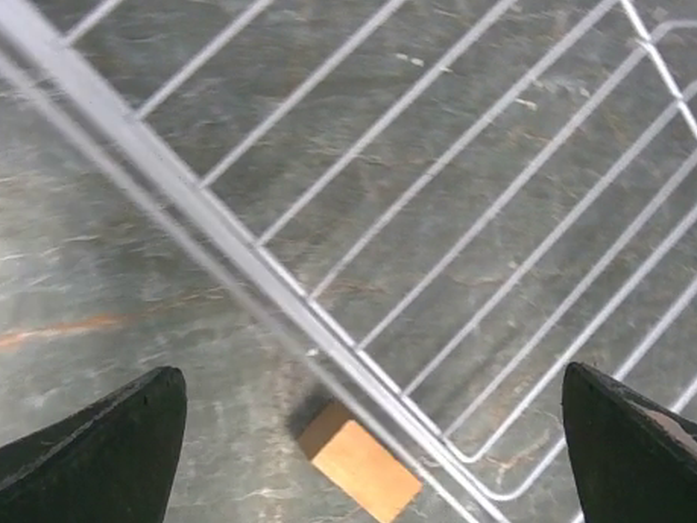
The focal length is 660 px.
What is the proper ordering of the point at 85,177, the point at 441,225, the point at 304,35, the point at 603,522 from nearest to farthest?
the point at 603,522
the point at 85,177
the point at 304,35
the point at 441,225

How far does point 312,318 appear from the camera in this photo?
0.924 ft

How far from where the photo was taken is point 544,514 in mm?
339

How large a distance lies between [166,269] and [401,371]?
0.11 meters

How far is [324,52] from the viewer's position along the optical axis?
0.887ft

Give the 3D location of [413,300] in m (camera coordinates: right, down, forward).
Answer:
(0.030, 0.018, 0.297)

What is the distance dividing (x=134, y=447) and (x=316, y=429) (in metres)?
0.17

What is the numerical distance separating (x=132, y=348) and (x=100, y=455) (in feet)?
0.53

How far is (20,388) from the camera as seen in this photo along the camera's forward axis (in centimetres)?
24.6

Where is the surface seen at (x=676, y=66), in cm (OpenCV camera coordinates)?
(16.8, -10.0, 33.3)

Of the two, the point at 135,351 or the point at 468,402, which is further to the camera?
the point at 468,402

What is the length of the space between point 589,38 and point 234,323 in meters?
0.21

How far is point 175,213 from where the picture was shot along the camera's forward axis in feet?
0.85

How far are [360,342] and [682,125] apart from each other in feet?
0.68

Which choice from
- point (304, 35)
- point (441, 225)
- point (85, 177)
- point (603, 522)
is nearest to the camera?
point (603, 522)

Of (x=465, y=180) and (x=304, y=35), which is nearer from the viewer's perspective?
(x=304, y=35)

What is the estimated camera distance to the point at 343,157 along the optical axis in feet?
0.91

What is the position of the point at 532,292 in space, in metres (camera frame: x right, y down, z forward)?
(0.090, 0.015, 0.319)

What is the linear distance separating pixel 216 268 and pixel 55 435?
0.539 ft

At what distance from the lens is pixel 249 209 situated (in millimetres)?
267

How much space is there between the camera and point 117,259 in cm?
25.3

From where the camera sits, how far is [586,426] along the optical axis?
12.6 centimetres
